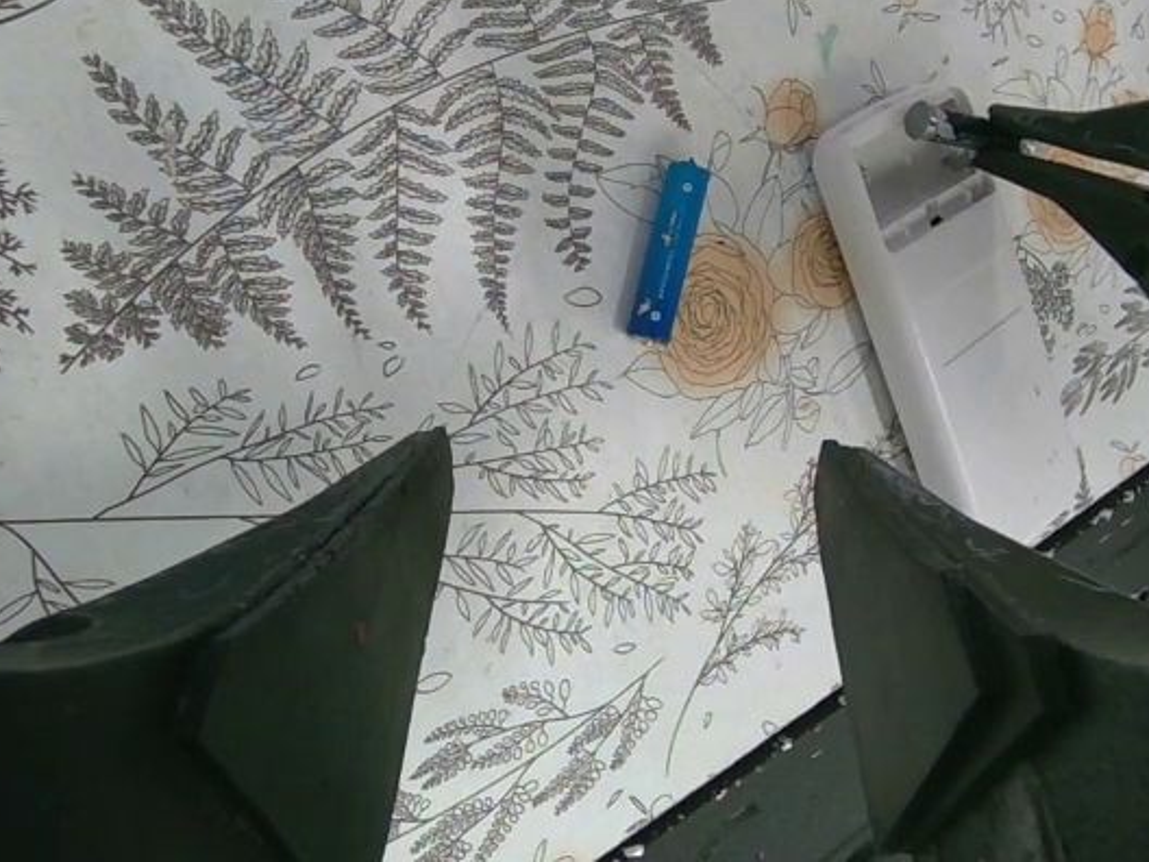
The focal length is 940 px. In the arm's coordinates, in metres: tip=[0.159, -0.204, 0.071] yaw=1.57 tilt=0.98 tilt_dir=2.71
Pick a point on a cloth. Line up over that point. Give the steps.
Cloth: at (51, 79)
Spot straight below the gripper: (484, 432)
Gap right in the picture ≈ -0.080 m
Gap up in the picture ≈ 0.065 m
Picture right, in the arm's axes = (cos(yaw), sin(yaw)) = (cos(1.57), sin(1.57)) = (0.001, 1.000)
Picture up, in the arm's axes = (-sin(yaw), cos(yaw)) = (-1.000, 0.001)
Move = gap right × picture right + gap up × picture up = -0.080 × (0.001, 1.000) + 0.065 × (-1.000, 0.001) = (-0.065, -0.080) m
Goal = tip + move = (0.159, -0.204) + (-0.065, -0.080) = (0.094, -0.284) m
Distance to move = √((-0.065)² + (-0.080)²) = 0.103 m
Already lined up (within 0.02 m)? 0.103 ≥ 0.02, so no
